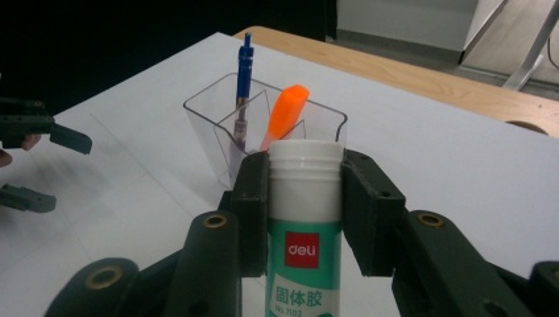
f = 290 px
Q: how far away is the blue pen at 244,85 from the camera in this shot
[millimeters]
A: 234 mm.
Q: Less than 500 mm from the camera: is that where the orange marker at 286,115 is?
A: Yep.
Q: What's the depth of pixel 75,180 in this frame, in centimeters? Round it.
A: 34 cm.
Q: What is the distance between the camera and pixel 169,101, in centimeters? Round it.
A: 44 cm.
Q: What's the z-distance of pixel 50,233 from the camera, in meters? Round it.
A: 0.29 m.
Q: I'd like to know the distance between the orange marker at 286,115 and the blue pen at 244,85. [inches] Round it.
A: 2 in.
